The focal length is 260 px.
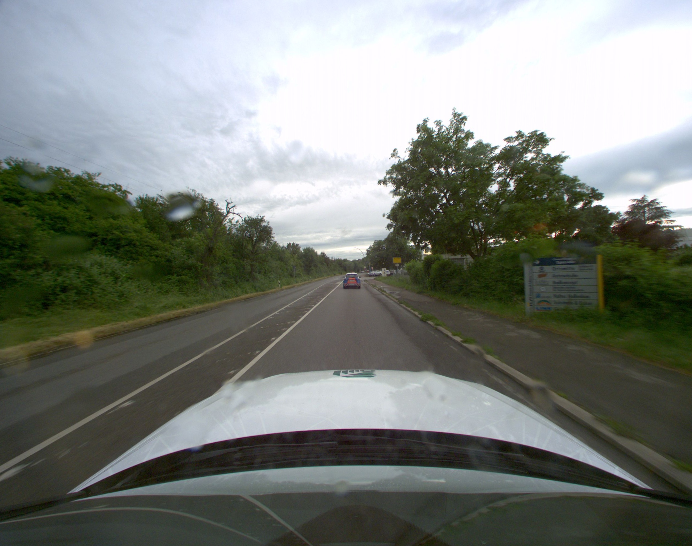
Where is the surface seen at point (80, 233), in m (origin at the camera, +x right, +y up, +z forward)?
(-15.31, 2.12, 14.65)

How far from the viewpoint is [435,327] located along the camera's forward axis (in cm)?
705

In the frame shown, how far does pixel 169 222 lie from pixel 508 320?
26276mm

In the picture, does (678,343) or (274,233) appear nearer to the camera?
(678,343)

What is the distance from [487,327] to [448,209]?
22.3 feet

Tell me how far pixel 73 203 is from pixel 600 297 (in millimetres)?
25551

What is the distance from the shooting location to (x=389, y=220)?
49.4 feet

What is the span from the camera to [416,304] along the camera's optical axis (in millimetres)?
11493

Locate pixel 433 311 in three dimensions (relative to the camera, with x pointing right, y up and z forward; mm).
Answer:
(3054, -1465, 9530)

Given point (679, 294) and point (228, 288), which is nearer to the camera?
point (679, 294)

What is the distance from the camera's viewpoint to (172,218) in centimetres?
2394

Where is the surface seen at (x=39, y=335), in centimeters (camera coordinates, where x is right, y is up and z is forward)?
(-918, -187, 763)

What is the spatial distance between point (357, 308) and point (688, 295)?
872 cm

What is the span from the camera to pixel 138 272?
1453 cm

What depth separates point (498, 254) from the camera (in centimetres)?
1023

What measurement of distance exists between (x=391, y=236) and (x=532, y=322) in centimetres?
4879

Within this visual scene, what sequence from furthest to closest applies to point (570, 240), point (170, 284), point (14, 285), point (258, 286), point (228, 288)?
point (570, 240), point (258, 286), point (228, 288), point (170, 284), point (14, 285)

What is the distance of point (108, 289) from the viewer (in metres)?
11.6

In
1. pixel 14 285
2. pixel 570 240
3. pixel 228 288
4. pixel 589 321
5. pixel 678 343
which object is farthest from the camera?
pixel 570 240

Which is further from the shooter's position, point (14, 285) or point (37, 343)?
point (14, 285)

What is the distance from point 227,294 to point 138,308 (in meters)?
7.63

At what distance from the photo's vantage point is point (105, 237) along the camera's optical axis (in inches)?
594

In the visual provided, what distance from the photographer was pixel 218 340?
6.29 meters
